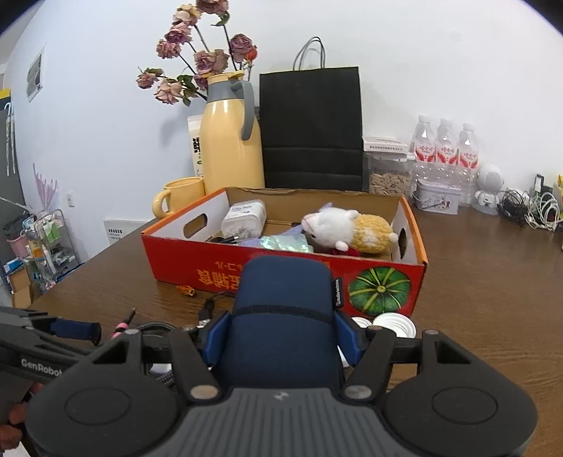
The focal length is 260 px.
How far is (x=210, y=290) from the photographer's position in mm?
303

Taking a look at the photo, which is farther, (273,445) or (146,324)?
(146,324)

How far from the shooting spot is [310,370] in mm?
98

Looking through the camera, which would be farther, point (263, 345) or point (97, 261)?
point (97, 261)

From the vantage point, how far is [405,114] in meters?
0.563

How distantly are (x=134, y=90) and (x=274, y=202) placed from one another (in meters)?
0.840

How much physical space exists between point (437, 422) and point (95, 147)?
4.627ft

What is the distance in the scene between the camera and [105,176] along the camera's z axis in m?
1.005

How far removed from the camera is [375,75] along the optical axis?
0.539 m

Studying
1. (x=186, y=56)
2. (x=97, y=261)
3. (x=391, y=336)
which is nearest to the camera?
(x=391, y=336)

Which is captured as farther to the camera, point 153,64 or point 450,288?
point 153,64

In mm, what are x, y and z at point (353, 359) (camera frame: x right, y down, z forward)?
(26, 39, 88)

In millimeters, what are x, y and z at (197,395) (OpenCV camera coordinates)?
(-21, 34, 54)

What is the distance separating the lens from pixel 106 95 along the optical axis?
0.800m

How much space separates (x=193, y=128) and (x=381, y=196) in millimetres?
485

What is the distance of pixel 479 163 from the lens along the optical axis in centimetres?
52.2

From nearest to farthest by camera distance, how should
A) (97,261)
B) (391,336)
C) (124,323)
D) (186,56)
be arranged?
1. (391,336)
2. (124,323)
3. (97,261)
4. (186,56)

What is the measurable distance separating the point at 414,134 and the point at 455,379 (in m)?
0.698

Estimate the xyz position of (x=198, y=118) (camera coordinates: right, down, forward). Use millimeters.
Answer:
(-221, -353, 594)

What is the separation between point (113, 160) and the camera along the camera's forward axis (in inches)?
37.15

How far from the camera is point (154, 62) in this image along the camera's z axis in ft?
2.250

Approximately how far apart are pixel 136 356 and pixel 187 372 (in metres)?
0.021

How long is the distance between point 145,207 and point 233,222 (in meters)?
0.791
